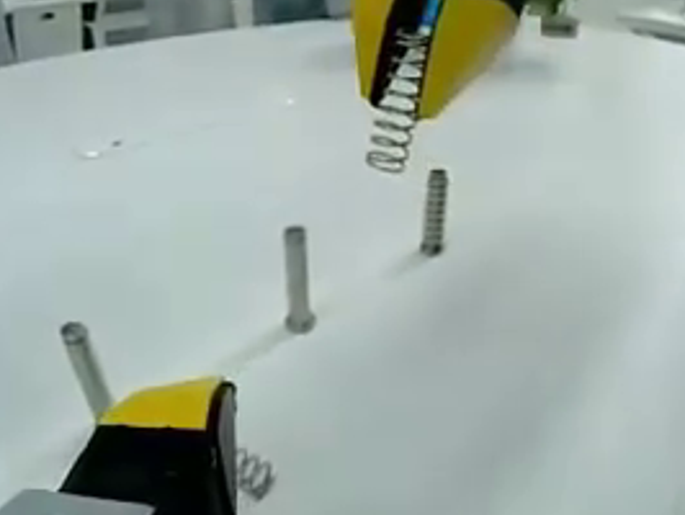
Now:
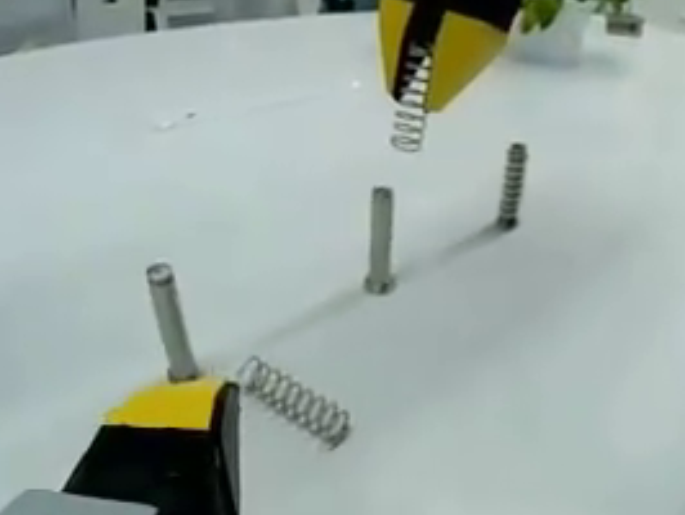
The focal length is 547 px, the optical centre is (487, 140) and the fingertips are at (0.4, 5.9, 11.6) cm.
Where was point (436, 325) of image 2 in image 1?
[365, 360]
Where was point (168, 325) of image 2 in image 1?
[88, 382]
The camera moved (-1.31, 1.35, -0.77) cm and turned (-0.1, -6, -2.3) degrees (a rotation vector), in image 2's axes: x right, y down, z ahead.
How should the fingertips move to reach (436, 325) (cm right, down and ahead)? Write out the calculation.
Match in image 1: (365, 360)
Lens distortion: too large to triangulate
Depth ≈ 26.4 cm
Right of the camera ≈ -2.6 cm
Down from the camera ≈ 9.4 cm
Offset = (right, down, depth) - fingertips = (-2.6, 9.4, 26.4) - (0.4, 5.9, 11.6) = (-3.0, 3.5, 14.8) cm
Between the fingers? no
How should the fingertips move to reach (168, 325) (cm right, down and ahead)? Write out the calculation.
Match in image 1: (88, 382)
Lens distortion: too large to triangulate
Depth ≈ 18.2 cm
Right of the camera ≈ -12.7 cm
Down from the camera ≈ 7.4 cm
Offset = (right, down, depth) - fingertips = (-12.7, 7.4, 18.2) - (0.4, 5.9, 11.6) = (-13.1, 1.5, 6.6) cm
Between the fingers? no
